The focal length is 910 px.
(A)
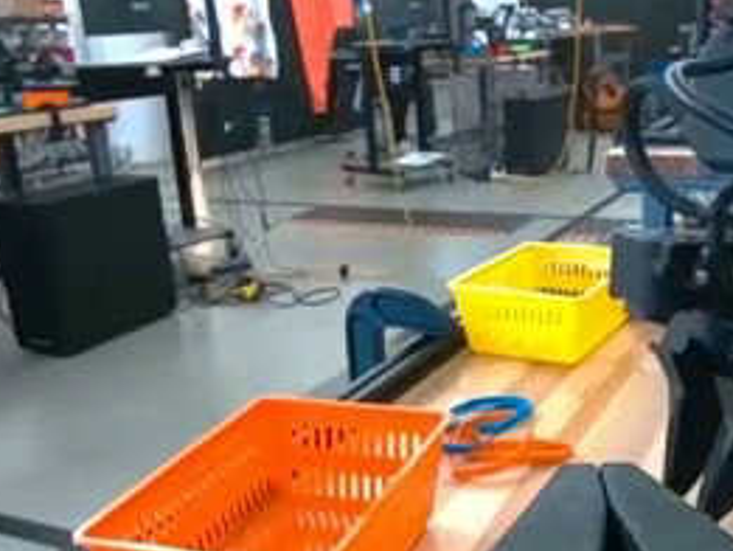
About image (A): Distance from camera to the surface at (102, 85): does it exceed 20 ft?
no
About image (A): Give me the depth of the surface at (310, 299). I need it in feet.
It's 13.3 ft away.
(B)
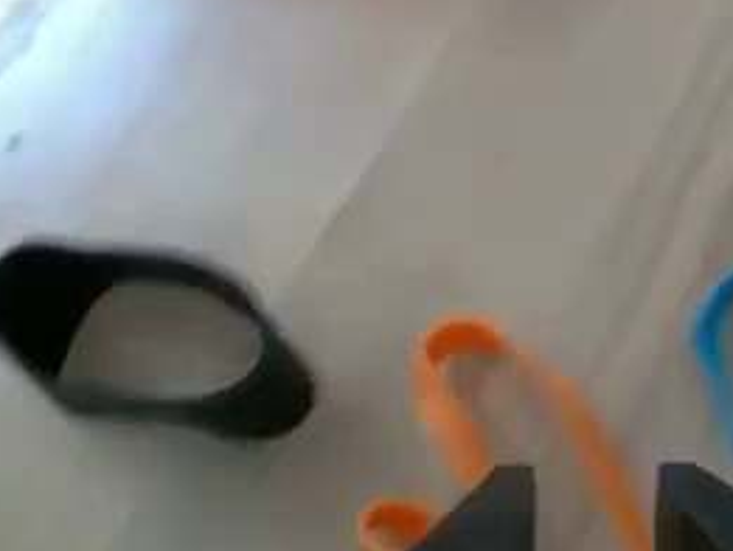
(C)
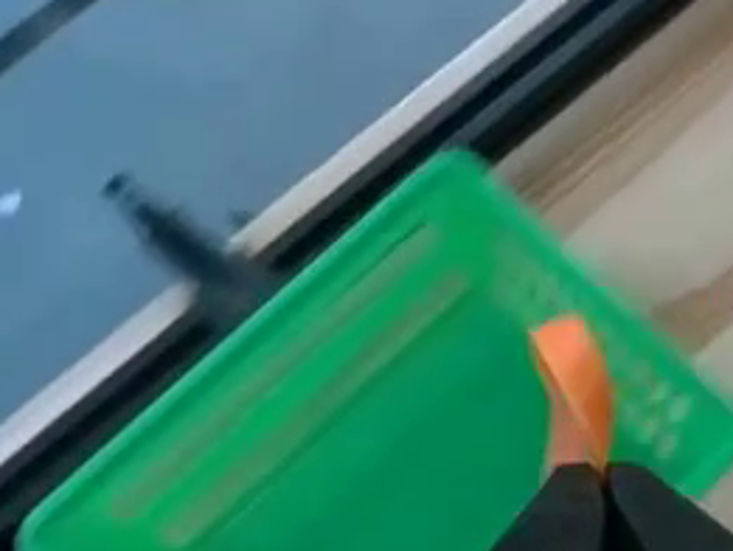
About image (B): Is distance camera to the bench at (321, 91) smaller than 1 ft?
yes
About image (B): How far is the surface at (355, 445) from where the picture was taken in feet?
I'd estimate 0.5 ft.
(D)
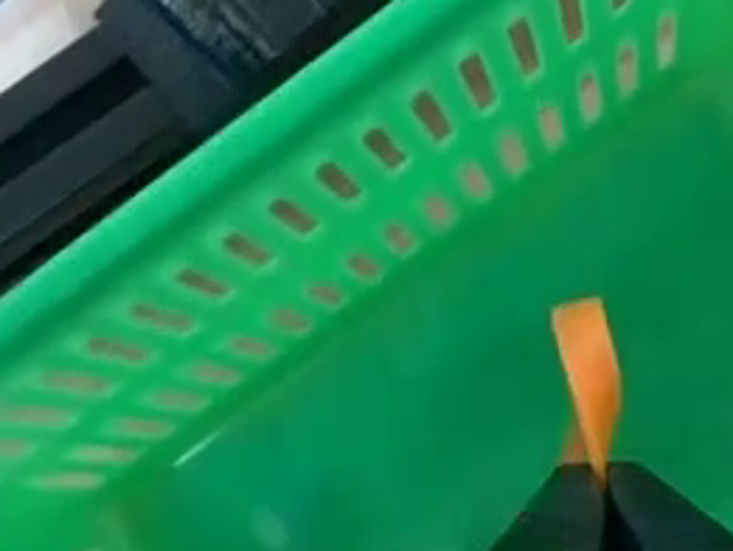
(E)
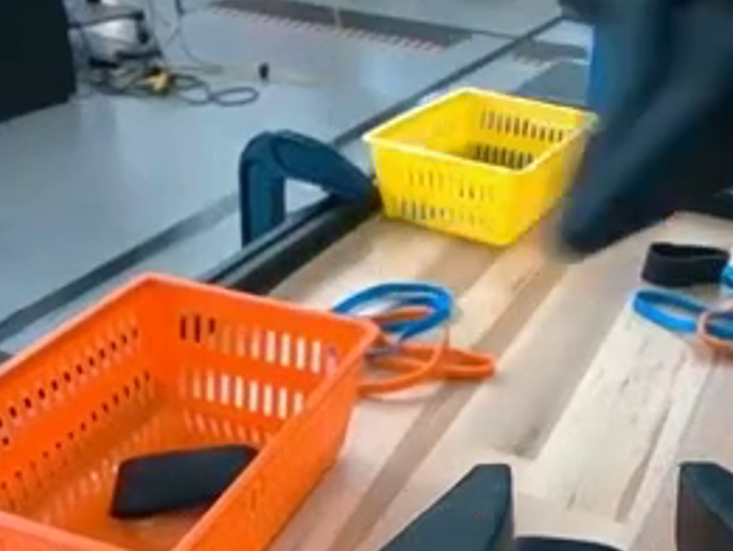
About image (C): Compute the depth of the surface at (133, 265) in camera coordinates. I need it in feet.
Close to 4.8 ft.
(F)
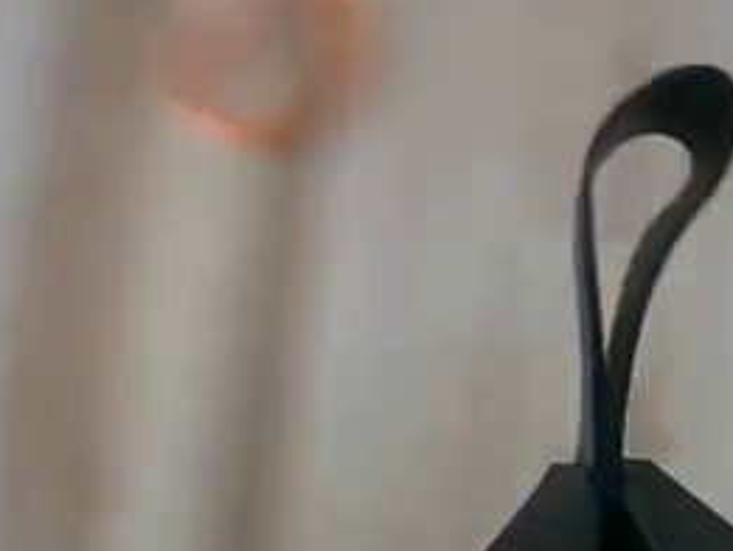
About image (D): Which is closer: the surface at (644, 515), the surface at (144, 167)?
The surface at (644, 515), I think.
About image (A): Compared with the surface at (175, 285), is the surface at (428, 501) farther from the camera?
no
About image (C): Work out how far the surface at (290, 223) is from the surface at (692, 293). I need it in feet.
Straight line: 0.4 ft.
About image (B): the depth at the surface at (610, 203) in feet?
The surface at (610, 203) sits about 0.5 ft away.
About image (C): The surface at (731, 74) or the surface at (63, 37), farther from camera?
The surface at (63, 37) sits farther back.
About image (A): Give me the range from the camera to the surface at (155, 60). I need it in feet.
The camera is 14.4 ft from the surface at (155, 60).
